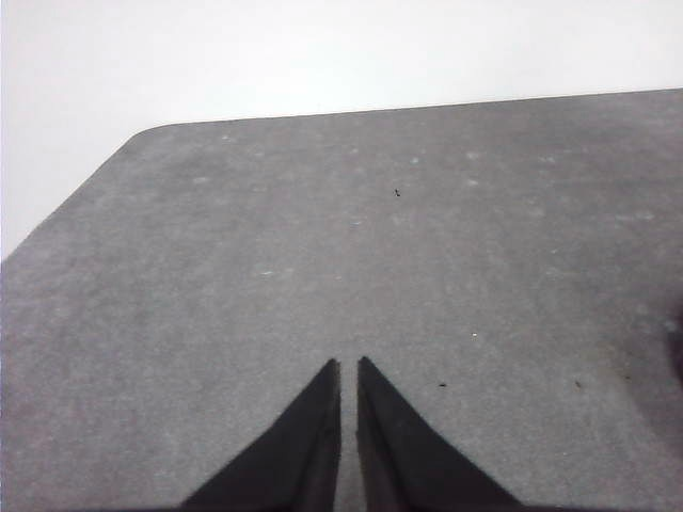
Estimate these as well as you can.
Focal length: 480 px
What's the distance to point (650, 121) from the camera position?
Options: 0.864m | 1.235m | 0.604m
0.604m
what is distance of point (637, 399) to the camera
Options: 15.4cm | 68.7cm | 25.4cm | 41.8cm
25.4cm
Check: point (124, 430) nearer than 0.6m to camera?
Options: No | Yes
Yes
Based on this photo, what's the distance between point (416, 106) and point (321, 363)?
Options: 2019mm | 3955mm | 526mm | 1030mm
526mm
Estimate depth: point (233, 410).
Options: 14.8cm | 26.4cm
26.4cm
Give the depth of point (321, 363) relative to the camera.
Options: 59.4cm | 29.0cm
29.0cm
